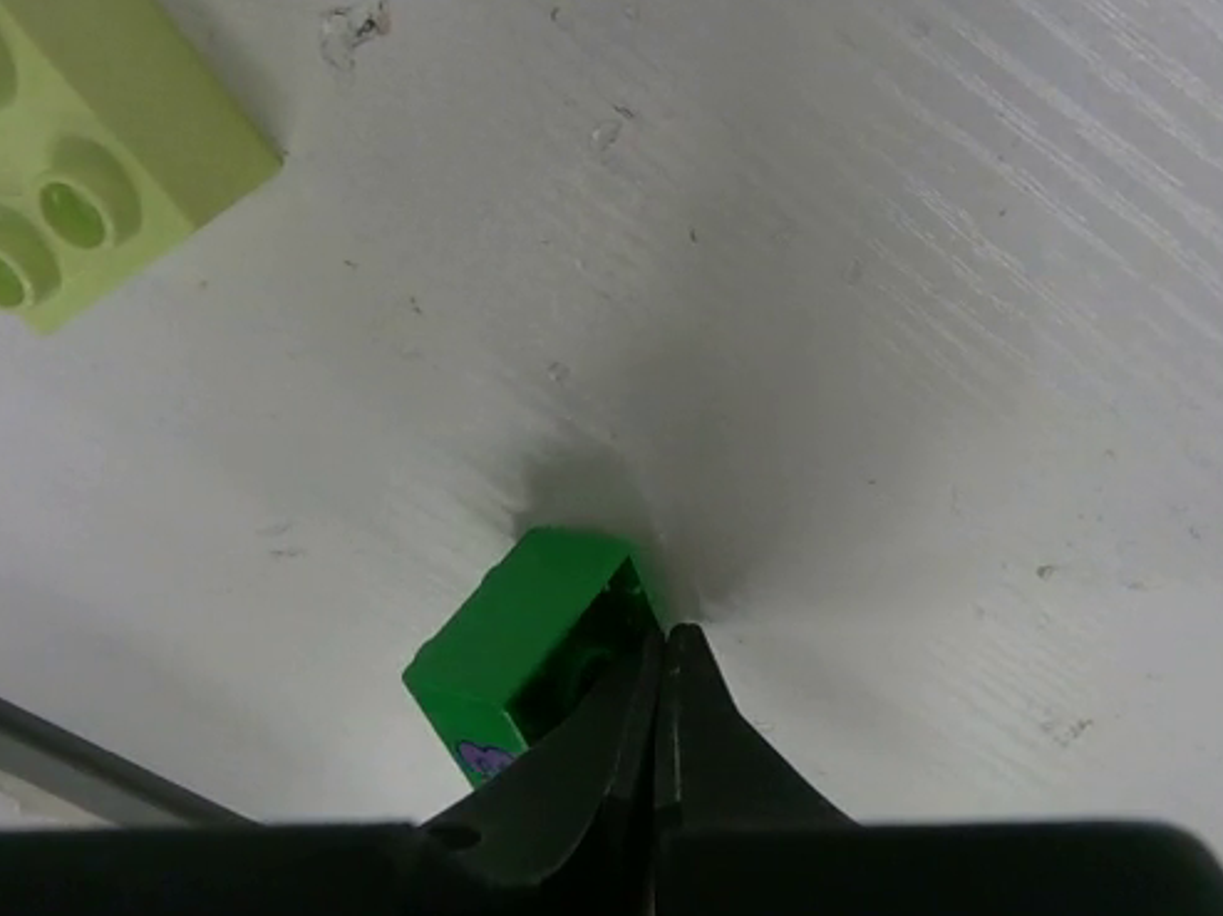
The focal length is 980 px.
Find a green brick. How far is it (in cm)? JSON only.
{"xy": [559, 611], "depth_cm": 13.5}
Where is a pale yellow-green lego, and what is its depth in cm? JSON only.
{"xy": [80, 142], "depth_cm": 10.0}
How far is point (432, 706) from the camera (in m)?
0.13
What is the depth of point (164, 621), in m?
0.18
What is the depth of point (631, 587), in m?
0.14
